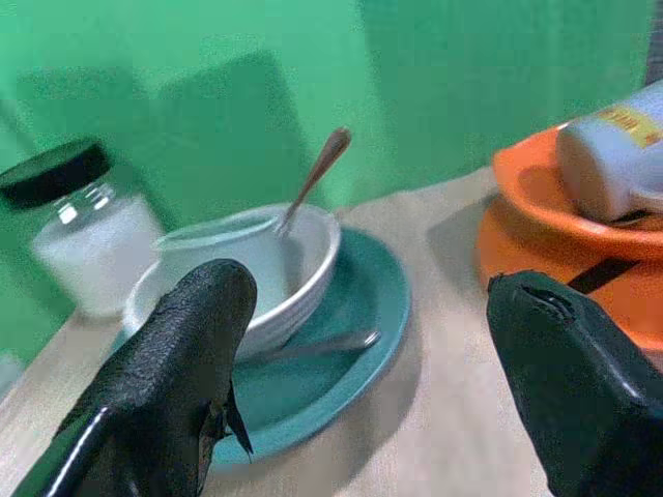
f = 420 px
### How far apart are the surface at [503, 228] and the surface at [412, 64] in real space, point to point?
7.0 inches

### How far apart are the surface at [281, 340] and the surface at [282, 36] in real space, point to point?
10.9 inches

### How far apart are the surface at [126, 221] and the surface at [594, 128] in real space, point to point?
15.7 inches

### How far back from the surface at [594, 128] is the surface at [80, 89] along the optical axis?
5.3 inches

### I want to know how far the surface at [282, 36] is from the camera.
15.2 inches

